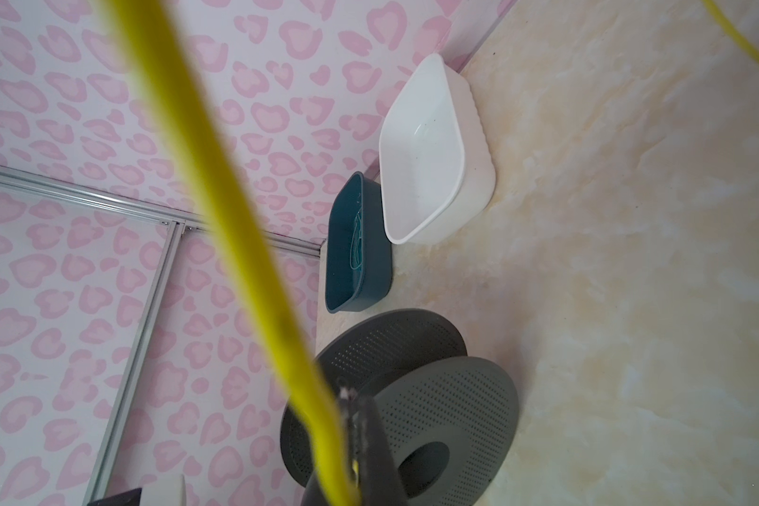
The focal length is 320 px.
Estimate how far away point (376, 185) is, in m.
0.595
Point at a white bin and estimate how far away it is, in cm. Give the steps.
Position in the image: (438, 176)
Edges: (428, 56), (442, 239)
Span in the image = √((442 − 428)² + (239 − 56)²) = 184 px
True span ≈ 25.0 cm
Depth = focal length × true span ÷ span in the image = 320 × 25.0 ÷ 184 = 43.5 cm
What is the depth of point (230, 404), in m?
0.753
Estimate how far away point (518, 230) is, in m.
0.333
